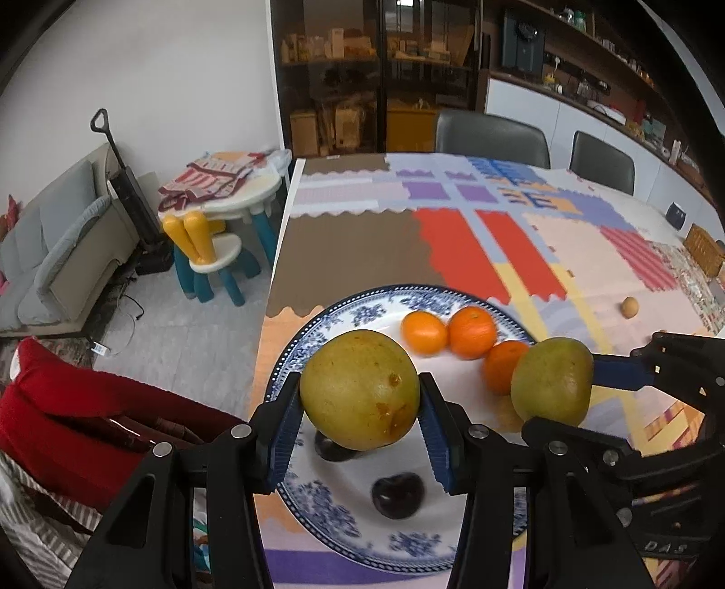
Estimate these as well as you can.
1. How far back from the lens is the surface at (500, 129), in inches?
21.0
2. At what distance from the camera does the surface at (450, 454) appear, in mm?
68
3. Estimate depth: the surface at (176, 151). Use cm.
113.4
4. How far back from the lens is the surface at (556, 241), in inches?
12.5
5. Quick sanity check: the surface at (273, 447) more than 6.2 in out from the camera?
nope
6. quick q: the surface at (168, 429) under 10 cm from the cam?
nope
